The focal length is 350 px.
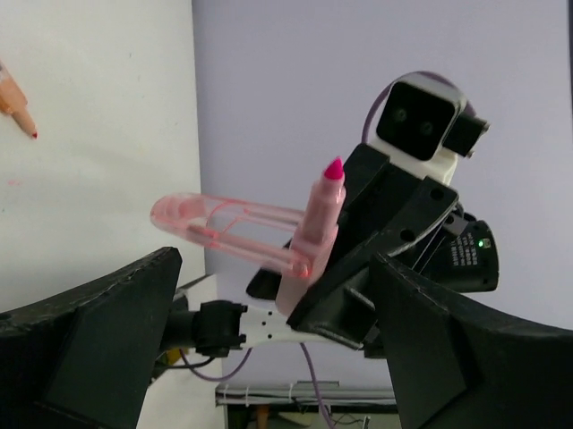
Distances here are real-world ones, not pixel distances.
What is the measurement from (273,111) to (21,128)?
593 mm

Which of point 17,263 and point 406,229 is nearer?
point 406,229

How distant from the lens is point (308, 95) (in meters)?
0.852

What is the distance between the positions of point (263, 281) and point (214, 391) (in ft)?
2.752

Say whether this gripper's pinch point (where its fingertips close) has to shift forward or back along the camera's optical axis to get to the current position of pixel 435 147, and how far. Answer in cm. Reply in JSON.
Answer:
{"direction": "forward", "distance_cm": 6.4}

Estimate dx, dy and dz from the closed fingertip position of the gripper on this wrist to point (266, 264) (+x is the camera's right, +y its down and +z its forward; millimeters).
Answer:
(-1, 1, -17)

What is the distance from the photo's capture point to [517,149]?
78.1 centimetres

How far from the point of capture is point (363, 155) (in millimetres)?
208

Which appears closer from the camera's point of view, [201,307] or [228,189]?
[201,307]

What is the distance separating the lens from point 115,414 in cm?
9.8

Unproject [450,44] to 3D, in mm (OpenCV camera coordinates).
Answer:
(379, -401, 803)

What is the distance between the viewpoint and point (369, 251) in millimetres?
158

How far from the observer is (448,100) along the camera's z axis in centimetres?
19.9

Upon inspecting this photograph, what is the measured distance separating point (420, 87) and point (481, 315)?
0.163 m

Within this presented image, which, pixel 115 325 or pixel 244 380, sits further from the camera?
pixel 244 380

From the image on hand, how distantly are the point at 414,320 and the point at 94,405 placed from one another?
8.5 centimetres

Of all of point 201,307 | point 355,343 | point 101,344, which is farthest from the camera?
point 201,307

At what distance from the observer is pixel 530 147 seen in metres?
0.777

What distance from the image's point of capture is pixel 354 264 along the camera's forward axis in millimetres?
149

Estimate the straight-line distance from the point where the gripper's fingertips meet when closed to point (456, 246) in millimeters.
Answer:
169

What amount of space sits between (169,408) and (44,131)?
50.4cm

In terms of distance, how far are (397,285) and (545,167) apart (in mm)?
865

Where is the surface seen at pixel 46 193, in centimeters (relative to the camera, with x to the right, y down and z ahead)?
(-25.7, -2.6, 37.2)

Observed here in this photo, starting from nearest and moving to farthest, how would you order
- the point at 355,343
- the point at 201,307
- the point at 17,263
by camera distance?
the point at 355,343
the point at 17,263
the point at 201,307

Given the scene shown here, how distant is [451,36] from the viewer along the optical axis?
80.3cm

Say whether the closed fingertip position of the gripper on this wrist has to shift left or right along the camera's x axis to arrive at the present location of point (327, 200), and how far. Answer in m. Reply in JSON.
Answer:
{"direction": "right", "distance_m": 0.019}

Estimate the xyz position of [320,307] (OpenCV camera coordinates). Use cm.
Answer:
(1.3, 3.4, 13.2)
